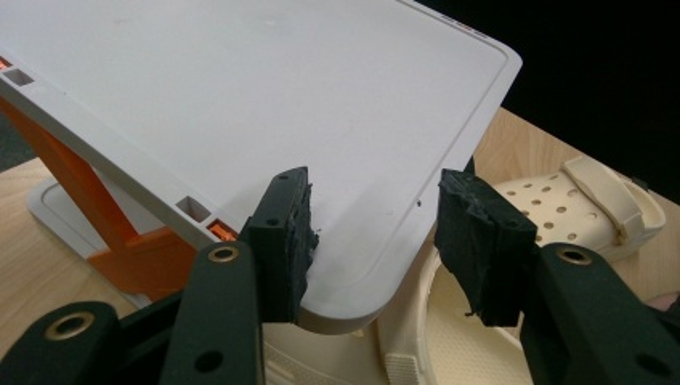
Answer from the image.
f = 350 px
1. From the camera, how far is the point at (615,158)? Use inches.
~30.1 inches
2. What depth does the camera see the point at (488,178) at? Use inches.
~16.7 inches
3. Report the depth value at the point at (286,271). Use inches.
~2.9 inches
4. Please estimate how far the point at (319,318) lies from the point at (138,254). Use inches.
~4.0 inches
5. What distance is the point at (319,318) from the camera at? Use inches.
~3.7 inches
